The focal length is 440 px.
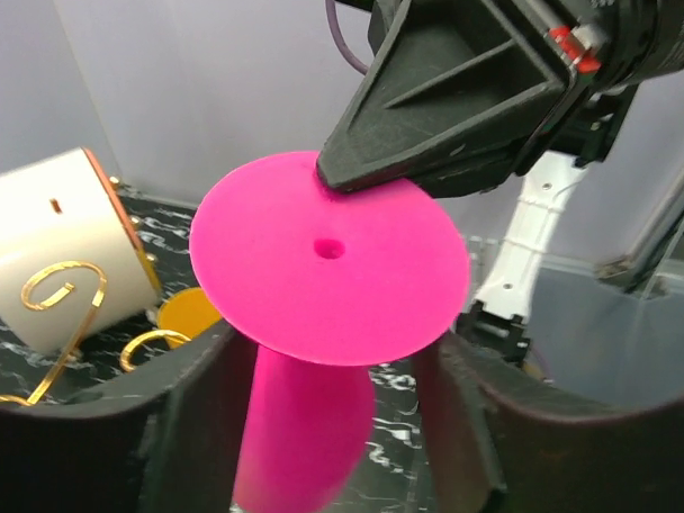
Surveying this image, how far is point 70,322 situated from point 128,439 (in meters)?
0.592

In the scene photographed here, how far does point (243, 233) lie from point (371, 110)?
0.062 m

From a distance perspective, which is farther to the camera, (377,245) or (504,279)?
(504,279)

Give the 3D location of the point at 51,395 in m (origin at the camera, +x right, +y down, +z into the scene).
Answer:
(-0.403, 0.192, 0.598)

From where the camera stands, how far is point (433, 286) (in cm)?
11.4

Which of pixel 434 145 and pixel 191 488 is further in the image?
pixel 434 145

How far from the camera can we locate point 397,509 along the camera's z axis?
1.645 ft

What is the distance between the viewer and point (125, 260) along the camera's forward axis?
0.548 m

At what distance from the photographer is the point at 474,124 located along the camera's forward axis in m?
0.136

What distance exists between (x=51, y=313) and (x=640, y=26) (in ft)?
2.015

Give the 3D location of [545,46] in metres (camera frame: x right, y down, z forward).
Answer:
(0.066, -0.068, 0.142)

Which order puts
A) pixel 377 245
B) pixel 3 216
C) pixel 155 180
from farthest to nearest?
pixel 155 180 → pixel 3 216 → pixel 377 245

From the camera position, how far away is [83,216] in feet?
1.696

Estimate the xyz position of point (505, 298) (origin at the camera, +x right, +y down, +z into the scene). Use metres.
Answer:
(0.190, 0.049, 0.512)

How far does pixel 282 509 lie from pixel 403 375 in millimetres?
447

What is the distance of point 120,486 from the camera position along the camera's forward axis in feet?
0.198

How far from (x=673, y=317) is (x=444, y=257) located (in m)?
0.775

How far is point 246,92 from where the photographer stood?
72.5cm

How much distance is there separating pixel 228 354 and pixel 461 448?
0.060m

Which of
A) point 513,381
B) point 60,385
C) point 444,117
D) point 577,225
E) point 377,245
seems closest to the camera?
point 513,381

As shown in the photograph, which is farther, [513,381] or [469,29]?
[469,29]

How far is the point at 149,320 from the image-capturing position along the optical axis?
2.247 feet

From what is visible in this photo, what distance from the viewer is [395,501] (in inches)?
19.98
